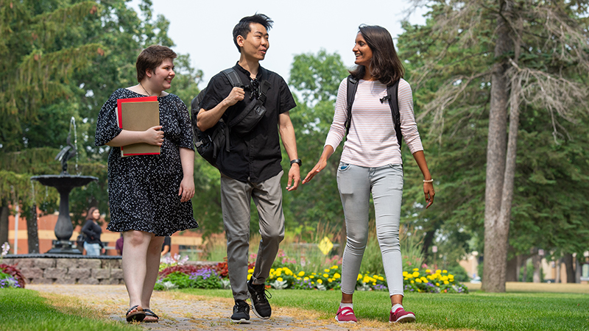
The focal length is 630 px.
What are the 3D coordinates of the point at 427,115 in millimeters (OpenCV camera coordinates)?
(4164, -1580, 19797)

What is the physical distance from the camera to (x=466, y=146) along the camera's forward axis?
23031 millimetres

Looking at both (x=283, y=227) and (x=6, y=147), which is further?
(x=6, y=147)

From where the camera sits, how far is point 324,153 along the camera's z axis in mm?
4922

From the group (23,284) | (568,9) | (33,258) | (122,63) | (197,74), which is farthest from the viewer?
(197,74)

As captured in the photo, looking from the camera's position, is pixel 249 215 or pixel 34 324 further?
pixel 249 215

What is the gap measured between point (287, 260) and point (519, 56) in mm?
10217

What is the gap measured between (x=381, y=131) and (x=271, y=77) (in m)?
1.05

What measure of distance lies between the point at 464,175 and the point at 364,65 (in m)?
19.9

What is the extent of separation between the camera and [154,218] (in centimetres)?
461

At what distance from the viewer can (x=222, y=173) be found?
4961mm

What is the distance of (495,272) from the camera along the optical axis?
18.2m

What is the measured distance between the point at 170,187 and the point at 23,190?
798 inches

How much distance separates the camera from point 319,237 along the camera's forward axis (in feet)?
43.4

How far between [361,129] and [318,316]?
1642mm

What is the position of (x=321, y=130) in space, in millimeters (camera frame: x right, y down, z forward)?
(1572, -2046, 36969)

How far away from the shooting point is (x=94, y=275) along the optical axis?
14133mm

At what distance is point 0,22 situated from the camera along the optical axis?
24000 mm

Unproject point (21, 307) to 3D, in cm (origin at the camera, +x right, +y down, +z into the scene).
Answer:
(-228, 119, 529)

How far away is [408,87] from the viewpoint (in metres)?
4.96

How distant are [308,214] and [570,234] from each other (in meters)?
18.7

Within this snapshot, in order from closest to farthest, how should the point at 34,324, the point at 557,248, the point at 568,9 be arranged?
the point at 34,324 < the point at 568,9 < the point at 557,248

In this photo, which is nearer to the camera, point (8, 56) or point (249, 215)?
point (249, 215)
